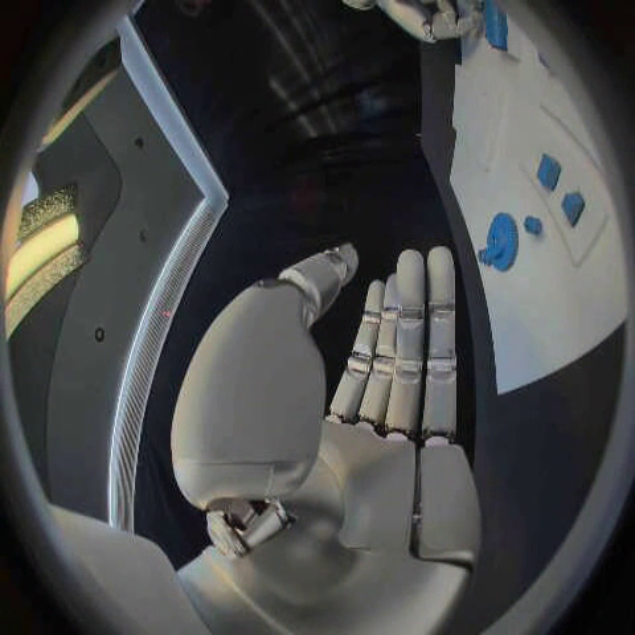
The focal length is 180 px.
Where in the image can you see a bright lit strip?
[48,244]

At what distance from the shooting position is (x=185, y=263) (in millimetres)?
1282
